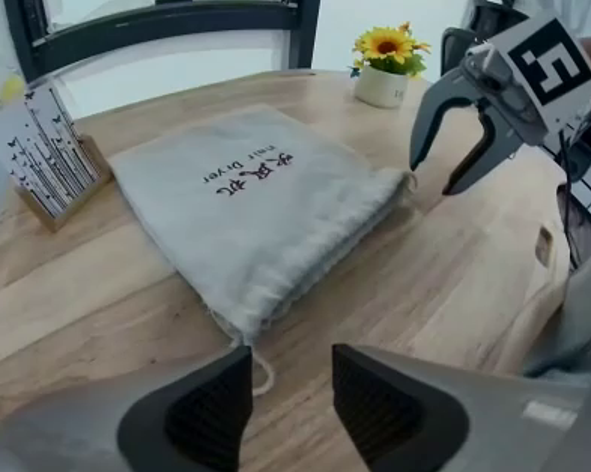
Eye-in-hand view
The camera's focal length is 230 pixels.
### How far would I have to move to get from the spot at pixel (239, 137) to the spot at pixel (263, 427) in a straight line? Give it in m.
About 0.316 metres, straight-line.

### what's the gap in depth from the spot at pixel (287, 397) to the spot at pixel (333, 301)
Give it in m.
It's 0.043 metres farther away.

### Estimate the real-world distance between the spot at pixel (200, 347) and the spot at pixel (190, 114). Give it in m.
It's about 0.368 metres.

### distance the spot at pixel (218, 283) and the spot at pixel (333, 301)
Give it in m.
Looks like 0.087 metres.

